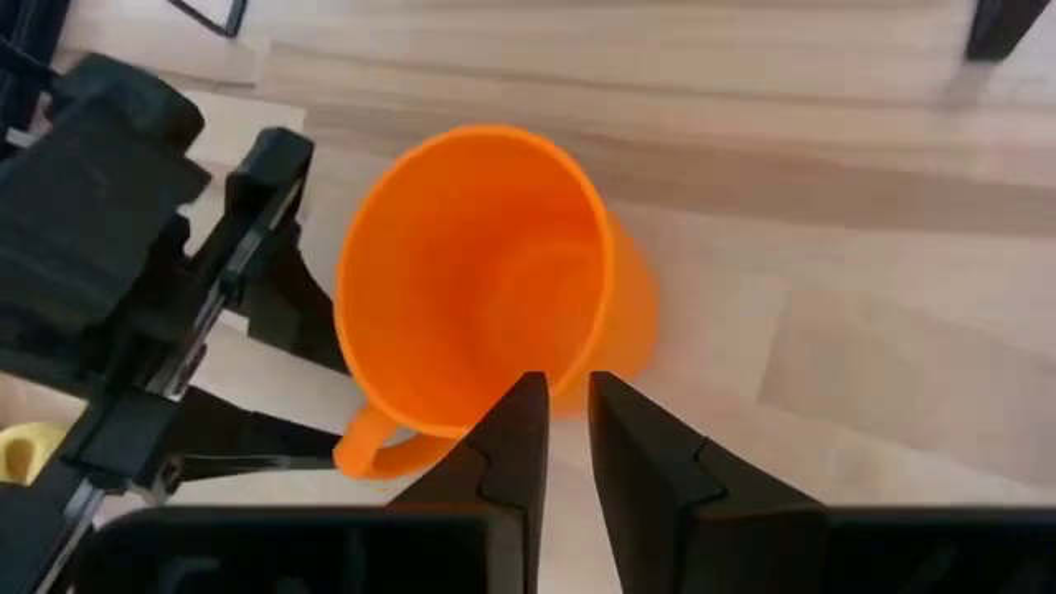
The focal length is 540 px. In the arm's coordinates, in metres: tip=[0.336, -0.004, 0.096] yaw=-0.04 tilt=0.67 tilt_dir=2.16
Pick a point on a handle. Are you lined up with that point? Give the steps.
Handle: at (368, 461)
Going straight down, the gripper lands at: (672, 392)
Error right in the picture ~ -0.081 m
Error up in the picture ~ -0.022 m
Picture right, in the arm's axes = (cos(yaw), sin(yaw)) = (cos(-0.04), sin(-0.04)) = (0.999, -0.040)
Picture up, in the arm's axes = (-sin(yaw), cos(yaw)) = (0.040, 0.999)
Move = error right * picture right + error up * picture up = -0.081 * (0.999, -0.040) + (-0.022) * (0.040, 0.999) = (-0.082, -0.019) m
New position = tip + move = (0.336, -0.004) + (-0.082, -0.019) = (0.254, -0.023) m
Distance to move = sqrt((-0.082)**2 + (-0.019)**2) = 0.084 m
Lined up (within 0.02 m)? 0.084 >= 0.02, so no
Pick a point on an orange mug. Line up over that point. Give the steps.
Orange mug: at (497, 287)
Going straight down, the gripper lands at: (672, 392)
Error right in the picture ~ -0.069 m
Error up in the picture ~ 0.042 m
Picture right, in the arm's axes = (cos(yaw), sin(yaw)) = (cos(-0.04), sin(-0.04)) = (0.999, -0.040)
Picture up, in the arm's axes = (-sin(yaw), cos(yaw)) = (0.040, 0.999)
Move = error right * picture right + error up * picture up = -0.069 * (0.999, -0.040) + 0.042 * (0.040, 0.999) = (-0.067, 0.045) m
New position = tip + move = (0.336, -0.004) + (-0.067, 0.045) = (0.269, 0.041) m
Distance to move = sqrt((-0.067)**2 + 0.045**2) = 0.081 m
Lined up before moving (within 0.02 m)? 0.081 >= 0.02, so no
